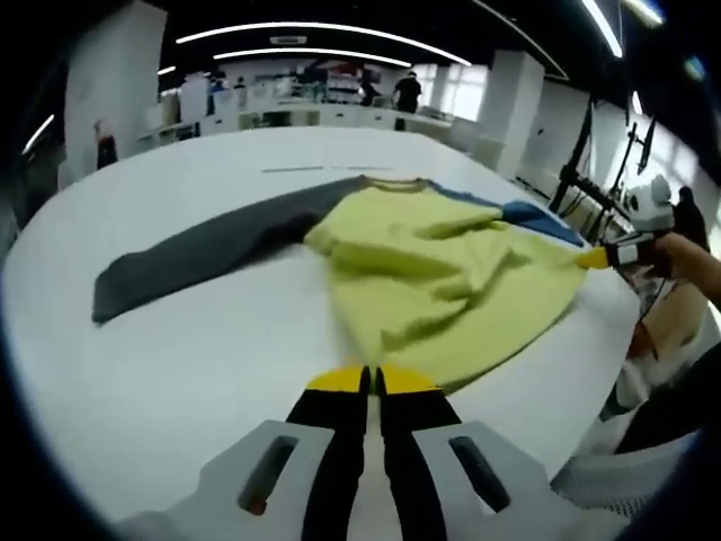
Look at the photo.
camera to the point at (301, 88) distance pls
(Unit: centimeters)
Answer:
436
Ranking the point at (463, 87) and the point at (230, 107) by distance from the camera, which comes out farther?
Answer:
point at (463, 87)
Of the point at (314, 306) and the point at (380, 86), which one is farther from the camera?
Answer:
point at (380, 86)
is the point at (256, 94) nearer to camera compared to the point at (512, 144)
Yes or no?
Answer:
Yes
